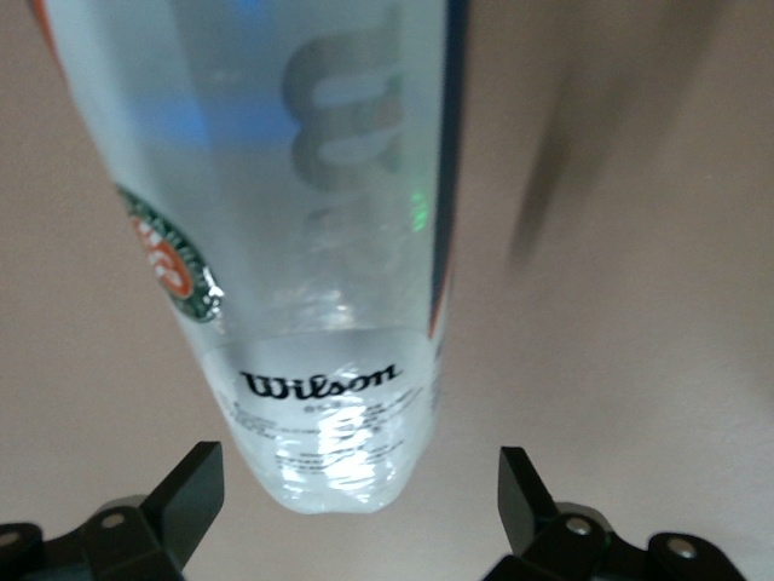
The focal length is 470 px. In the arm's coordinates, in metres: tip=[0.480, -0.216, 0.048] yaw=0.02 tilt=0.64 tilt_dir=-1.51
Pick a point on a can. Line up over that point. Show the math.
Can: at (328, 242)
Going straight down, the gripper lands at: (361, 473)
Error right in the picture: about 0.001 m
Error up in the picture: about 0.110 m
Picture right, in the arm's axes = (cos(yaw), sin(yaw)) = (cos(0.02), sin(0.02)) = (1.000, 0.020)
Picture up, in the arm's axes = (-sin(yaw), cos(yaw)) = (-0.020, 1.000)
Move = error right * picture right + error up * picture up = 0.001 * (1.000, 0.020) + 0.110 * (-0.020, 1.000) = (-0.001, 0.110) m
Goal = tip + move = (0.480, -0.216) + (-0.001, 0.110) = (0.479, -0.106) m
Length of the move = sqrt((-0.001)^2 + 0.110^2) = 0.110 m
Already lined up (within 0.02 m)? 0.110 >= 0.02, so no
